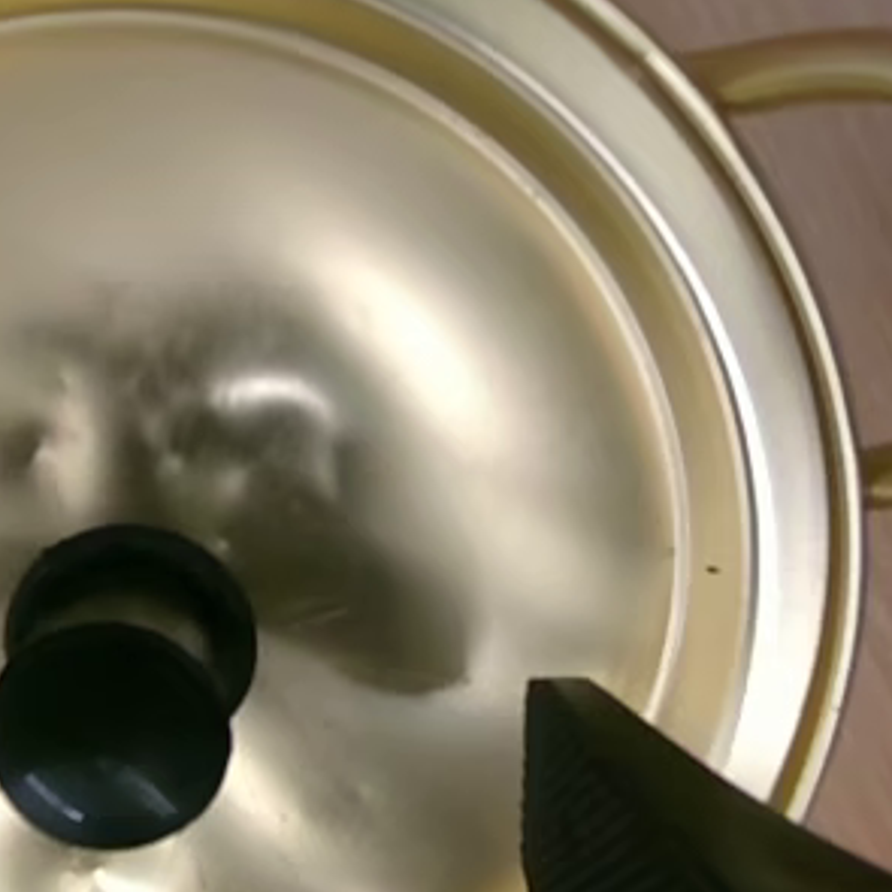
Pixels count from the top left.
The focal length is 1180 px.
- depth of the lid: 135 mm
- depth reading for the knob: 112 mm
- estimated width of the knob: 23 mm
